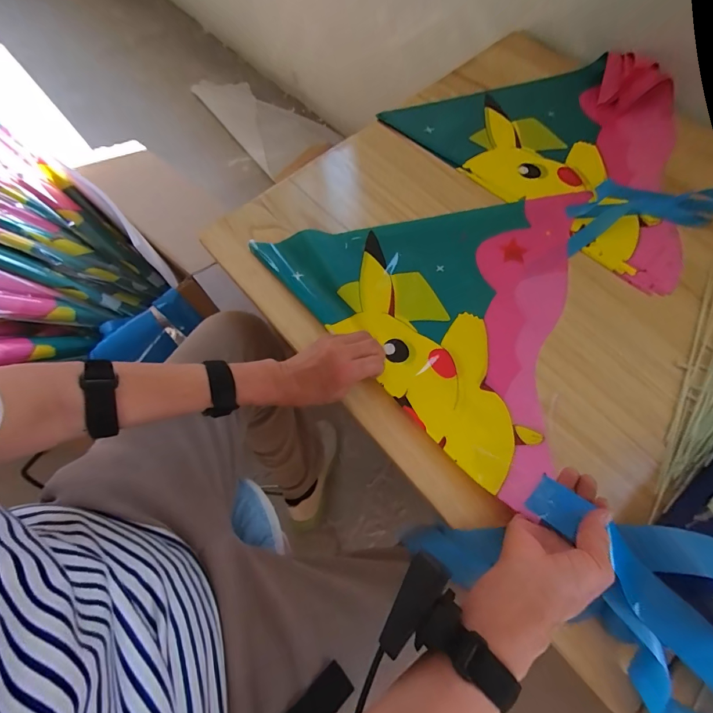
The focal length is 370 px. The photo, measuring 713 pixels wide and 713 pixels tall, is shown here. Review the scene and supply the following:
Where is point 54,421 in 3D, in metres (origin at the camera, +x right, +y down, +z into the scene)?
(-0.246, 0.053, 0.300)

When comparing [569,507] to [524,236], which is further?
[524,236]

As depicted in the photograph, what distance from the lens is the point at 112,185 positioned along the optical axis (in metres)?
0.950

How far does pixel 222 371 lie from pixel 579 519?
0.385m

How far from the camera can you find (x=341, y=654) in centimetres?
35.7

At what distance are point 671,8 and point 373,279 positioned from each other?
2.136 ft

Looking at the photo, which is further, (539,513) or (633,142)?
(633,142)

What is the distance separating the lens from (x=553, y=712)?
2.478 feet

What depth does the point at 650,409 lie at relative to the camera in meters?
0.447

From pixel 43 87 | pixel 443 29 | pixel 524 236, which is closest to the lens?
pixel 524 236

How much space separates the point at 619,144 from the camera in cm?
61.2

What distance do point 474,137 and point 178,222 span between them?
0.812 meters

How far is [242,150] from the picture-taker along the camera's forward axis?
135.7cm

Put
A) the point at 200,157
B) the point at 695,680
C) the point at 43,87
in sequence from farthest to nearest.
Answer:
the point at 43,87, the point at 200,157, the point at 695,680

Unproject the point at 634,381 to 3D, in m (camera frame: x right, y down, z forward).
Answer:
(0.354, 0.031, 0.462)

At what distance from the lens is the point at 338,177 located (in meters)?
0.625

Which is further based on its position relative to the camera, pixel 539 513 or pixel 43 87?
pixel 43 87

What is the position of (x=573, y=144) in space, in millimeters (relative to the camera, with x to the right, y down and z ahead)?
(361, -352, 604)

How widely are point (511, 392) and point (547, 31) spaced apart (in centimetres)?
65.9

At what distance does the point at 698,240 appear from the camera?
1.743 ft

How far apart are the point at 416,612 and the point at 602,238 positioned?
54.6cm

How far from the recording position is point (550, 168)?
1.955ft

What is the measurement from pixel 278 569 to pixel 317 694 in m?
0.112
